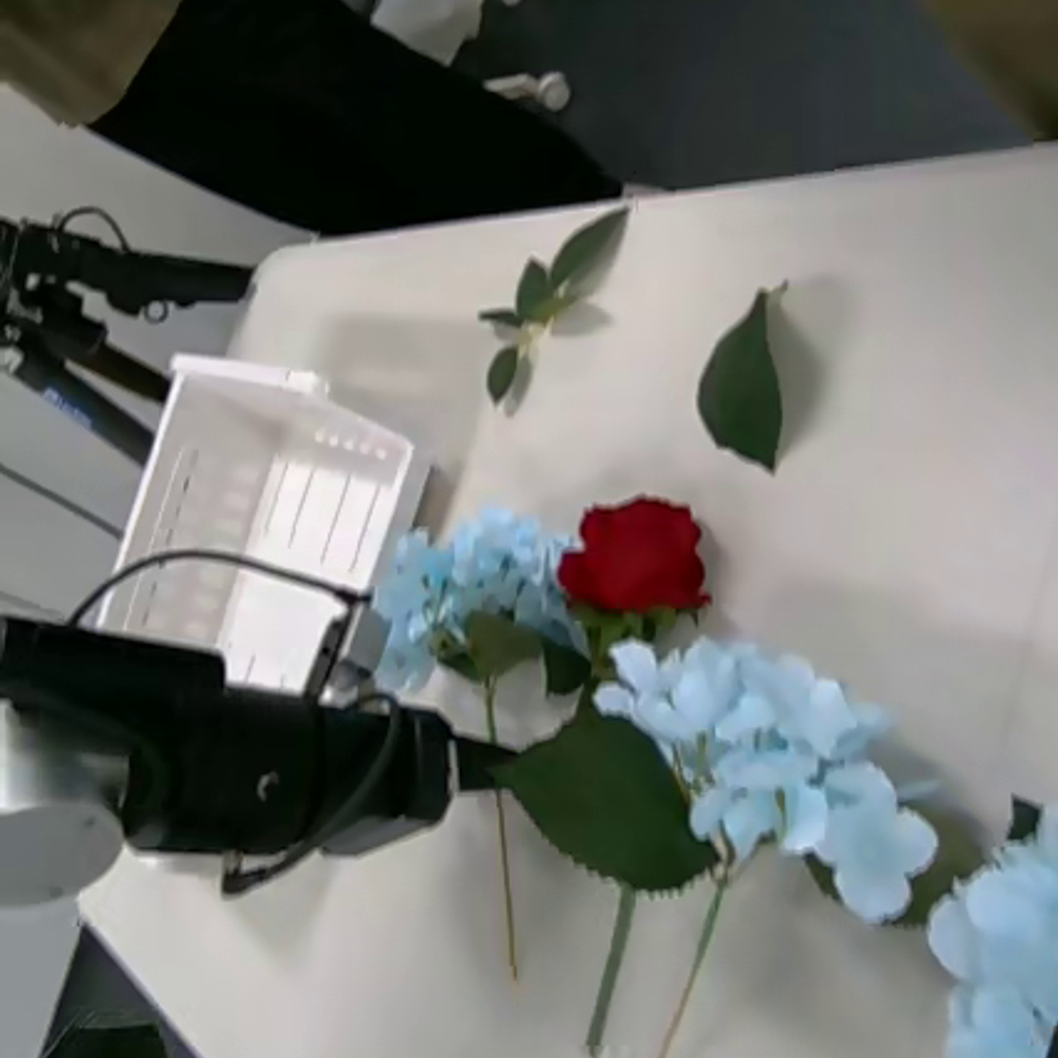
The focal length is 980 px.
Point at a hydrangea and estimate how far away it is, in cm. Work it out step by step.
Pixel: (746, 748)
Edges: (620, 677), (935, 852)
Size in pixels = sqrt((935 - 620)^2 + (852 - 677)^2) = 360 px
Real size: about 15.8 cm
Depth = focal length * real size / size in pixels = 980 * 15.8 / 360 = 43.0 cm
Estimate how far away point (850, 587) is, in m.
0.498
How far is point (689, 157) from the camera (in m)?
1.693
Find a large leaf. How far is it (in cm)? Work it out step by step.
Pixel: (597, 793)
Edges: (556, 734), (663, 889)
Size in pixels = sqrt((663 - 556)^2 + (889 - 734)^2) = 188 px
Real size: about 8.1 cm
Depth = focal length * real size / size in pixels = 980 * 8.1 / 188 = 42.2 cm
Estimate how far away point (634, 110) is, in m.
1.819
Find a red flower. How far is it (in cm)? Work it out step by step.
Pixel: (644, 555)
Edges: (561, 559), (697, 552)
Size in pixels = sqrt((697 - 561)^2 + (559 - 552)^2) = 136 px
Real size: about 7.6 cm
Depth = focal length * real size / size in pixels = 980 * 7.6 / 136 = 54.8 cm
